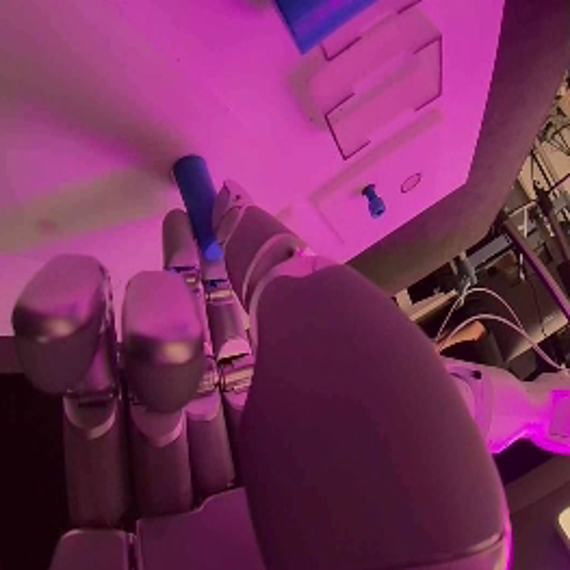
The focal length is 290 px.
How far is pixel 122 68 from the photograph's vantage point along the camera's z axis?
94 mm

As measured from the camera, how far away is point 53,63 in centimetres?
7.7

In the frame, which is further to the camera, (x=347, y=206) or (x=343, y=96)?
(x=347, y=206)

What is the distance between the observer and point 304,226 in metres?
0.250

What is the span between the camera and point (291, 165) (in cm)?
18.6

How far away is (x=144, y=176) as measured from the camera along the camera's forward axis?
14.2cm

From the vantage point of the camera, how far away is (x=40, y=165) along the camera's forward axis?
0.339ft

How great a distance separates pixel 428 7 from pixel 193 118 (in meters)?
0.129

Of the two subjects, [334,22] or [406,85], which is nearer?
[334,22]

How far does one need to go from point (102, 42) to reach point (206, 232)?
0.077 metres

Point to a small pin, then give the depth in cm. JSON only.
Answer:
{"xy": [196, 196], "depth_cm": 13.1}

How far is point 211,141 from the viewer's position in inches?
5.71

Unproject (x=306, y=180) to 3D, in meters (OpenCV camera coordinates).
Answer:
(0.015, -0.060, 0.204)

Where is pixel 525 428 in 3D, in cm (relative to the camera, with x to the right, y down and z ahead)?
(39.6, 18.0, 35.5)

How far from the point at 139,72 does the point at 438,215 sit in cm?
39.9

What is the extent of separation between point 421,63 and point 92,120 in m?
0.158

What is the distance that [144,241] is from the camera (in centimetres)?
18.1

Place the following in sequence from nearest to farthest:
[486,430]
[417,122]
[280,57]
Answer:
1. [280,57]
2. [417,122]
3. [486,430]
